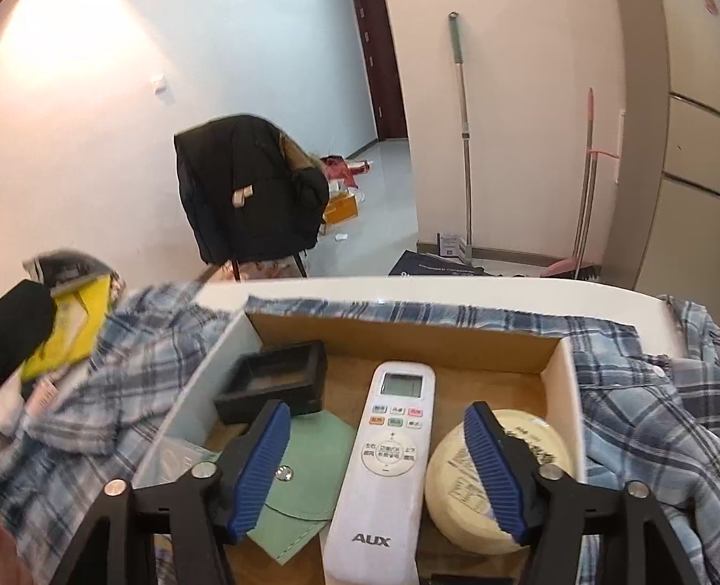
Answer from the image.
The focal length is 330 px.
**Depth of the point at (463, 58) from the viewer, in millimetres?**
roughly 1017 millimetres

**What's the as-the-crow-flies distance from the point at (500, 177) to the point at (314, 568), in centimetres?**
roughly 145.4 centimetres

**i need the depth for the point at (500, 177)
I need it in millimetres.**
roughly 1265 millimetres

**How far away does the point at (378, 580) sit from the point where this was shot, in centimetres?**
roughly 9.8 centimetres

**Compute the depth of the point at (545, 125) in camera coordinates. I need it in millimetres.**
roughly 1040 millimetres

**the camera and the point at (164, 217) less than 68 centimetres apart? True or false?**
false

